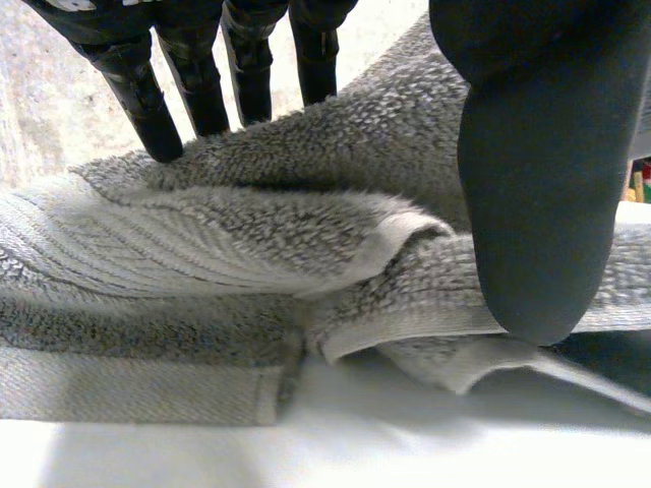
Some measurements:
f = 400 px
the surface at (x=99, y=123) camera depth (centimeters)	58.4
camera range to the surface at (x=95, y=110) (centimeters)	57.8
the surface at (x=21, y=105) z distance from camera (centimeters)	53.0
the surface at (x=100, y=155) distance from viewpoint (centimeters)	59.3
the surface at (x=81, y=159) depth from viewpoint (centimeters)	58.2
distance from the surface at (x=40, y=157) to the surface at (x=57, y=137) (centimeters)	3.6
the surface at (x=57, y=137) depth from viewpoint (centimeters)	55.9
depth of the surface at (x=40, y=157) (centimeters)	55.2
